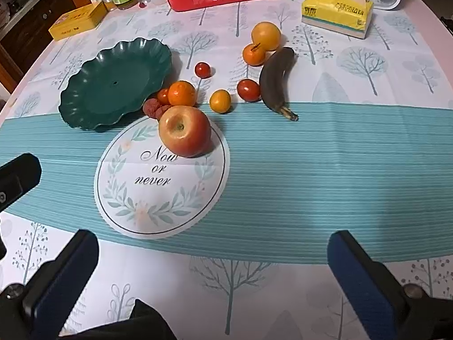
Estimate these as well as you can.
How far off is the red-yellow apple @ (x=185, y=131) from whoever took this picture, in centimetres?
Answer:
Somewhere near 33.9cm.
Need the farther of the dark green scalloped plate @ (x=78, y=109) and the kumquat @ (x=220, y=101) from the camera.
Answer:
The dark green scalloped plate sits farther back.
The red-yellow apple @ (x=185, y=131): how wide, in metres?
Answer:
Approximately 0.069m.
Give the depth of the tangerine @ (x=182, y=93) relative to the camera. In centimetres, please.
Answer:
39.5cm or so.
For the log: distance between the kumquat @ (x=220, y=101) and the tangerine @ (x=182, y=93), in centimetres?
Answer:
~5.8cm
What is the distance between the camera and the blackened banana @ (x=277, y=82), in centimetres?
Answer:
38.4cm from the camera.
